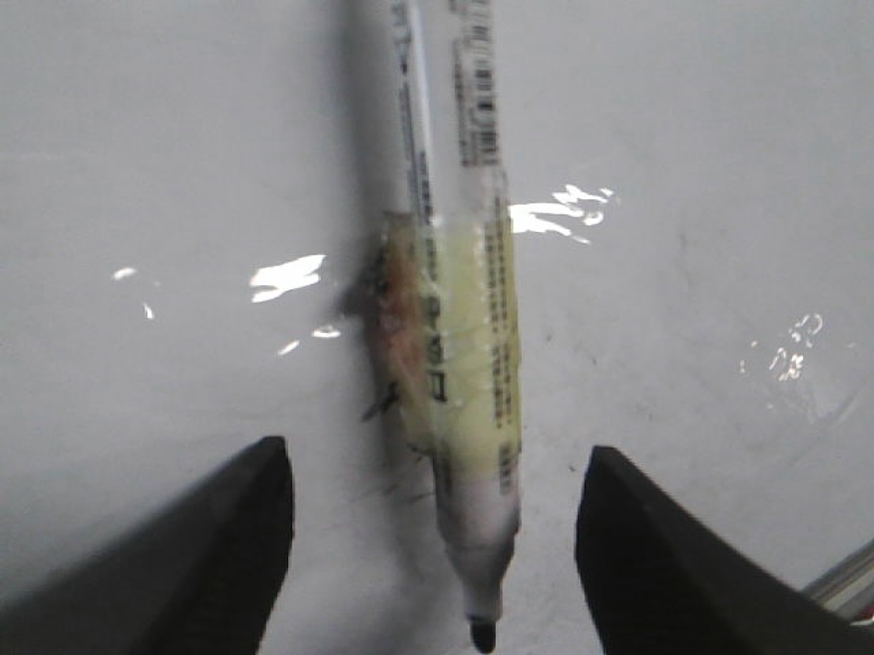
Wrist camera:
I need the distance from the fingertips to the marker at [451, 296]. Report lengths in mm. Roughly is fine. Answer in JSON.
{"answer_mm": 35}
